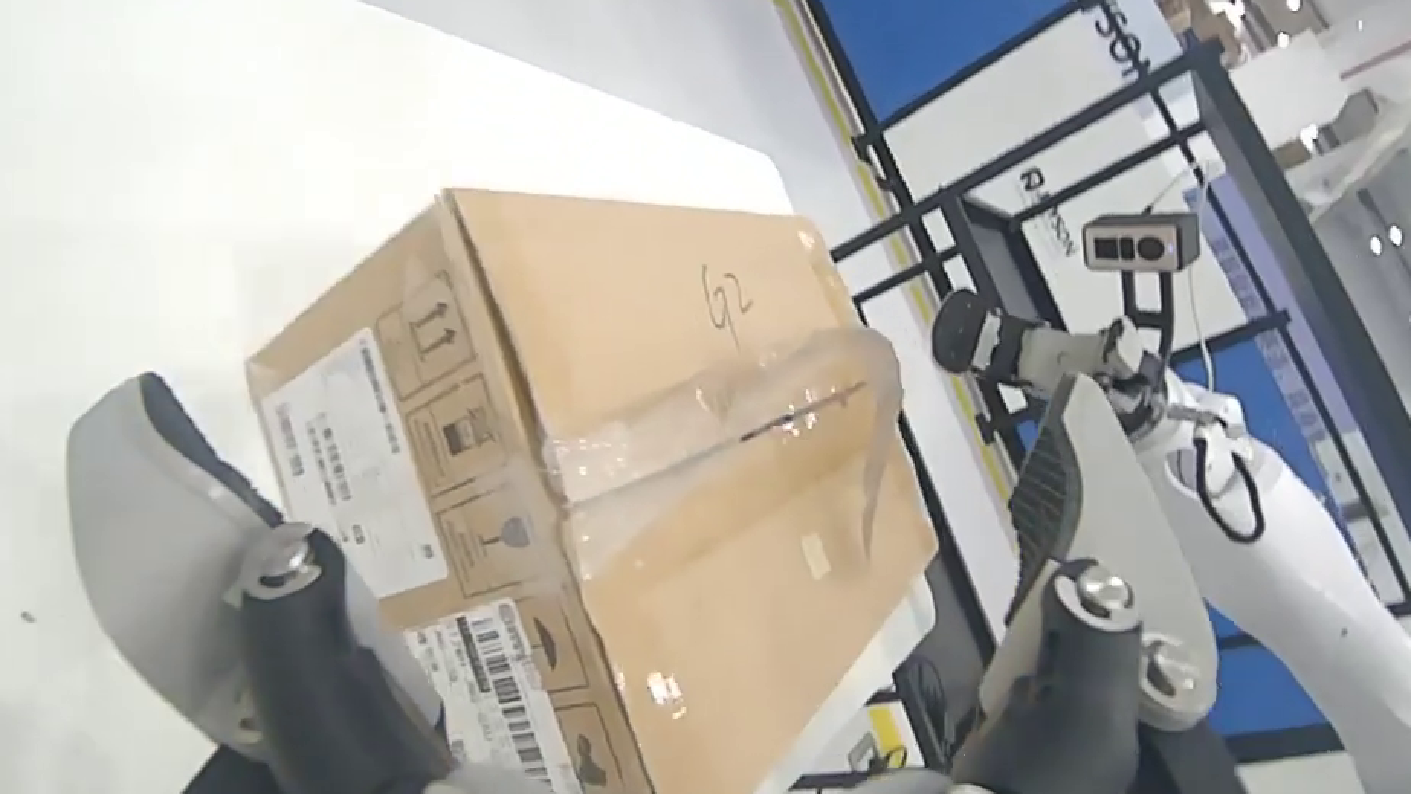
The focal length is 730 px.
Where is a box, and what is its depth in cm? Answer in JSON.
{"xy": [605, 455], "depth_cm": 25.8}
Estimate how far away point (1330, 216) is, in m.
4.76
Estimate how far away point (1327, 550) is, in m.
0.50
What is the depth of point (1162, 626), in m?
0.09
